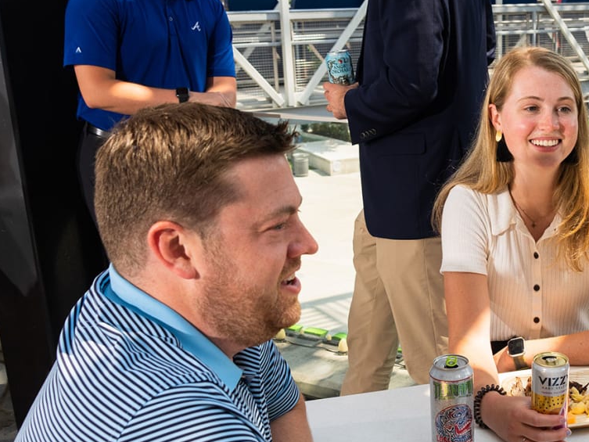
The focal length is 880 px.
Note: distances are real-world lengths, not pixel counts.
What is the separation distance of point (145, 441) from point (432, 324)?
2.05 meters

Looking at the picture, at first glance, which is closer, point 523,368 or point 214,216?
point 214,216

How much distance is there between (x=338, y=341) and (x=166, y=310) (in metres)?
2.87

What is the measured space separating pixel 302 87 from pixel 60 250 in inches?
282

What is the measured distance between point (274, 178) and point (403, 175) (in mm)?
1692

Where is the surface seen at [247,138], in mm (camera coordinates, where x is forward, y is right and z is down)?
(1231, -55, -109)

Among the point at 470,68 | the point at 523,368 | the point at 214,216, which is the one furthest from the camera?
the point at 470,68

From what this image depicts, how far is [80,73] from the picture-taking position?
3.07 meters

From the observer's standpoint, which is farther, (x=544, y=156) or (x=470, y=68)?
(x=470, y=68)

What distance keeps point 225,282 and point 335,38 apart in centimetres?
982

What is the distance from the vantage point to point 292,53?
10104 mm

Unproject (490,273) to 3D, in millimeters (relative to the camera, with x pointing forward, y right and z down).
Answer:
(2364, 533, 142)

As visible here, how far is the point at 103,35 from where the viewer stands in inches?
120

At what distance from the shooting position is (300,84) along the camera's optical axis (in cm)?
1044

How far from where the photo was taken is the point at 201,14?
3287mm

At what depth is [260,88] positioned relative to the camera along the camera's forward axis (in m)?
10.2

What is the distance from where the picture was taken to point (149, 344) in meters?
1.15

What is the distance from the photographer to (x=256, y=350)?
1728mm

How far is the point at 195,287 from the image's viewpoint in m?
1.22

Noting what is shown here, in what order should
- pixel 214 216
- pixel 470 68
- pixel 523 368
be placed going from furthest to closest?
pixel 470 68
pixel 523 368
pixel 214 216

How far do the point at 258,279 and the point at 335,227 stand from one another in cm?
232

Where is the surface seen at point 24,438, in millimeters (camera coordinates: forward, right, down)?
(1212, -325, 276)
